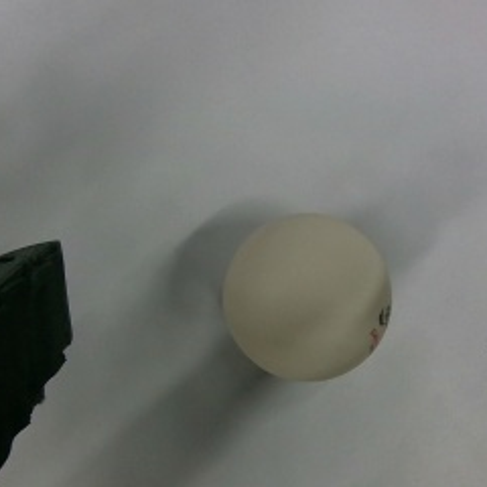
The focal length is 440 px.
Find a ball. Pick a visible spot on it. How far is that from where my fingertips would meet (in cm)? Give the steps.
Where the fingertips would meet: at (279, 273), depth: about 11.4 cm
Ball: at (307, 297), depth: about 8.9 cm
Ahead = object depth - fingertip depth = 8.9 - 11.4 = -2.5 cm
Right of the fingertips: about 0.4 cm
Down from the fingertips: about 0.3 cm
Total distance = sqrt(ahead^2 + right^2 + down^2) = sqrt((-2.5)^2 + 0.4^2 + 0.3^2) = 2.5 cm
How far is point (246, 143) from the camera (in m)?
0.12
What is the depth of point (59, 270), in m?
0.09
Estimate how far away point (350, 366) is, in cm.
9.8
